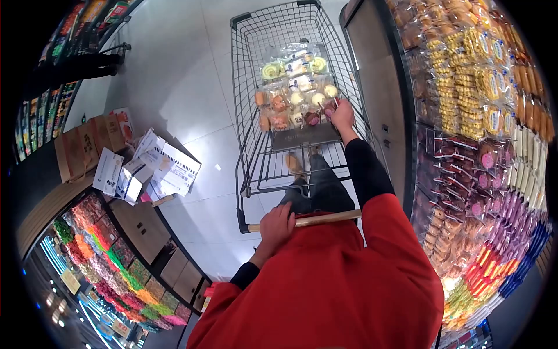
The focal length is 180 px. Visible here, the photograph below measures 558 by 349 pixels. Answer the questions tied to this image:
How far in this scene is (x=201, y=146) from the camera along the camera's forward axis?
4.992ft

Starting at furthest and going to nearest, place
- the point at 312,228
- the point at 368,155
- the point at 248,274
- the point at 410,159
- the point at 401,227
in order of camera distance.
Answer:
the point at 410,159 > the point at 312,228 > the point at 248,274 > the point at 368,155 > the point at 401,227

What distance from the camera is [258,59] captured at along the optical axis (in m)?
0.76

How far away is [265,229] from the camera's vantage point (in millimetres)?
531

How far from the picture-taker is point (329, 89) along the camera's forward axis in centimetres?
70.3

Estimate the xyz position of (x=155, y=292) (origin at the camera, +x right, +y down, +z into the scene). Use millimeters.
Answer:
(-1510, 1282, 1360)

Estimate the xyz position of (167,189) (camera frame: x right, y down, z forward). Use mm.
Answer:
(-1297, 85, 1656)

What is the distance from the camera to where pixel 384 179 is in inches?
14.11

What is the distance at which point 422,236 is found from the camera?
600 mm

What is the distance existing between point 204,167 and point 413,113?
1.67 meters

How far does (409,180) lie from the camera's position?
0.70 metres

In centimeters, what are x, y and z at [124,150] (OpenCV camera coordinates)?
(-160.3, -31.1, 121.0)

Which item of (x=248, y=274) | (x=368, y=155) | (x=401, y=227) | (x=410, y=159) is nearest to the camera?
(x=401, y=227)

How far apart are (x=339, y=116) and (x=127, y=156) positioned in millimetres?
1883

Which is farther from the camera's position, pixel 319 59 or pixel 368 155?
pixel 319 59

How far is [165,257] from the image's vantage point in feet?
6.08

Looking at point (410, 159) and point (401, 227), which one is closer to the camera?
point (401, 227)

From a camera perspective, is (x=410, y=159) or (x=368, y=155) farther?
(x=410, y=159)

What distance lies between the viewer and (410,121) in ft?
1.92

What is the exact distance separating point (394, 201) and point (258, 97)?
69.8 cm

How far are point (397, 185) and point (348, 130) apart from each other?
600 mm

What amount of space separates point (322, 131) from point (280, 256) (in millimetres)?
544

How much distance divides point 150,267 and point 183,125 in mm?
1812
